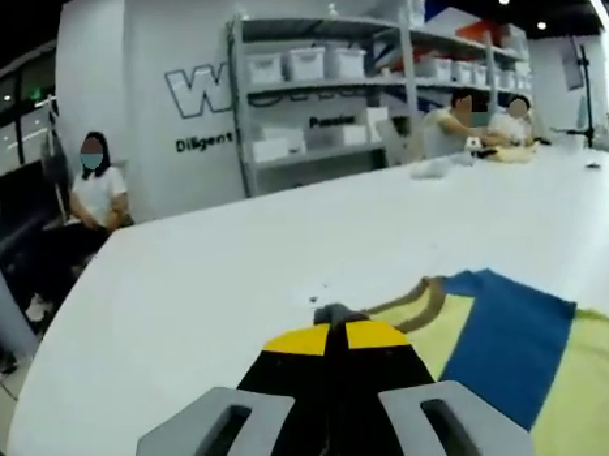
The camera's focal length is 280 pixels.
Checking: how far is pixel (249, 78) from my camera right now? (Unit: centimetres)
about 177.5 centimetres
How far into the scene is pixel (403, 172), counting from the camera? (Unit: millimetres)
about 955 millimetres
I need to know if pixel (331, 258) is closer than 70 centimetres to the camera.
yes
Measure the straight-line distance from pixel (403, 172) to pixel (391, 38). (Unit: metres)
about 2.403 metres
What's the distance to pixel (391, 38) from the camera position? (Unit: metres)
about 2.389 metres
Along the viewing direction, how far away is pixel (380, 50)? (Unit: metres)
about 2.606 metres
